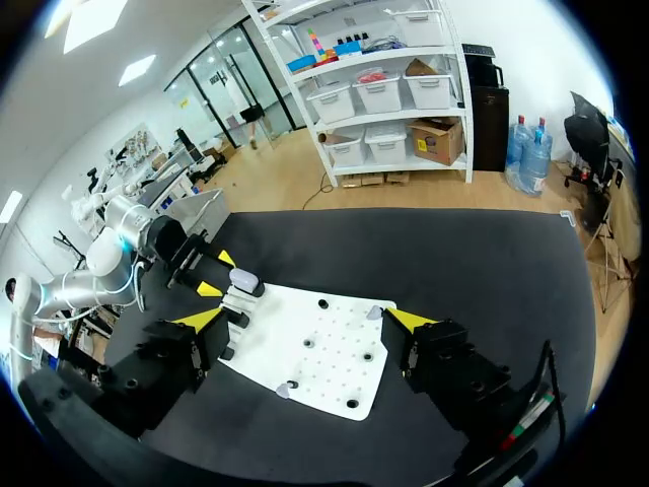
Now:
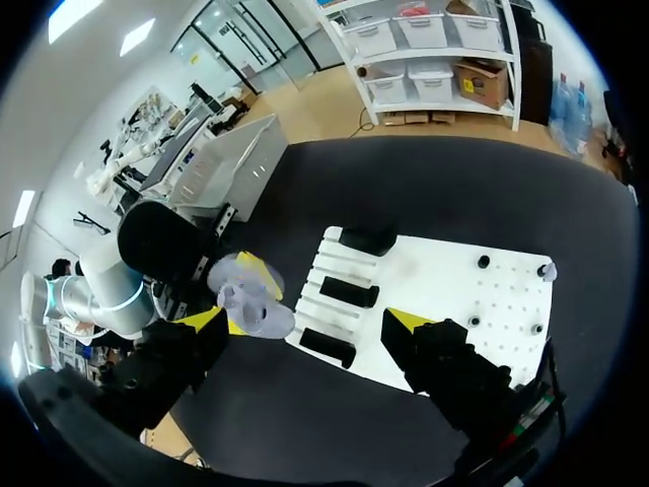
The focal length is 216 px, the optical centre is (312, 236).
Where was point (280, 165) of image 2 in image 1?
[221, 230]
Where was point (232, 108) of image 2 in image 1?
[211, 158]
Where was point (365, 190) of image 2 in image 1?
[265, 253]
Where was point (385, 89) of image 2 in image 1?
[344, 154]
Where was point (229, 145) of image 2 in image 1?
[190, 206]
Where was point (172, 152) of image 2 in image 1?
[153, 195]
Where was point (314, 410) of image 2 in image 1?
[213, 396]
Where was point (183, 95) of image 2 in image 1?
[168, 138]
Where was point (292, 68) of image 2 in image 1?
[269, 126]
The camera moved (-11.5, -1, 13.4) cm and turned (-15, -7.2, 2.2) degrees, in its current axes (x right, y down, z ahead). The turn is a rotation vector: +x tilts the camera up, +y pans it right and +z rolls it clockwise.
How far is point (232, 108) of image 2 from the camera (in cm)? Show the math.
In image 1: (211, 158)
Lens distortion: too large to triangulate
Depth by eye ≈ 294.6 cm
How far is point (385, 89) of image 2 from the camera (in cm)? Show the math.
In image 1: (344, 154)
Lens distortion: too large to triangulate
Depth by eye ≈ 116.2 cm
